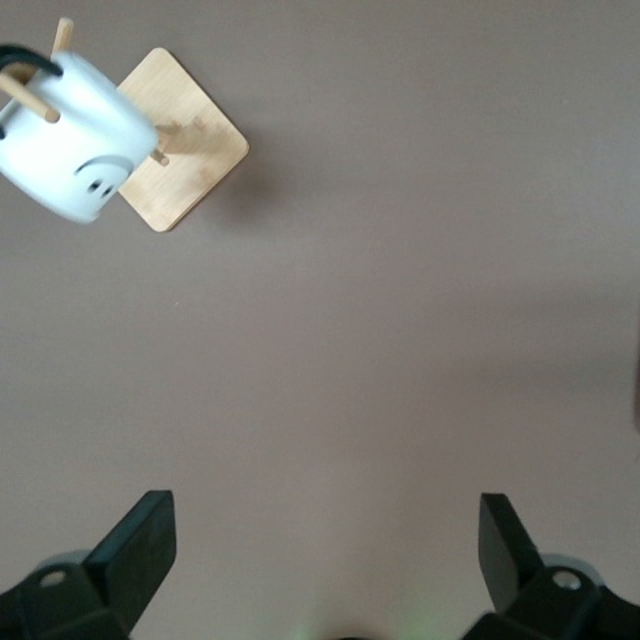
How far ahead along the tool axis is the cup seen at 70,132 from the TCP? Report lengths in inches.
8
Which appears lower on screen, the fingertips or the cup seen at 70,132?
the fingertips
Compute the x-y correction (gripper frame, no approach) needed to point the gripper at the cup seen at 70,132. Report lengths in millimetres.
189 left, then 177 up
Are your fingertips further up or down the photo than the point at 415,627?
up
